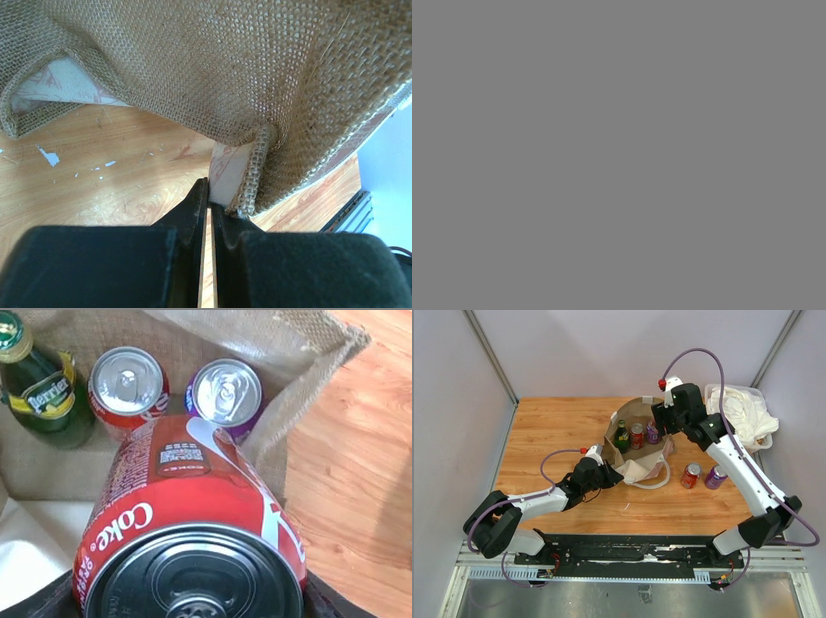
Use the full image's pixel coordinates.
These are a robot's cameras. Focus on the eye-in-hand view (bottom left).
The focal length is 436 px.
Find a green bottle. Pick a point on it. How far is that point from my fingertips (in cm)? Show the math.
Where the fingertips would meet: at (193, 578), depth ~ 14.9 cm
Green bottle: at (37, 381), depth ~ 30.3 cm
Forward = object depth - fingertip depth = 30.3 - 14.9 = 15.4 cm
Right of the fingertips ~ -11.7 cm
Down from the fingertips ~ -11.8 cm
Total distance = sqrt(forward**2 + right**2 + down**2) = sqrt(15.4**2 + (-11.7)**2 + (-11.8)**2) = 22.7 cm
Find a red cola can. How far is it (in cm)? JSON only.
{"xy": [184, 496], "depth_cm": 10.9}
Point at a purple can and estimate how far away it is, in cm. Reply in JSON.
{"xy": [225, 390], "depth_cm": 33.8}
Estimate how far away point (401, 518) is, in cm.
46.8
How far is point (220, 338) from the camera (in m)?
0.295
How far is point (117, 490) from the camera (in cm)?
12.1
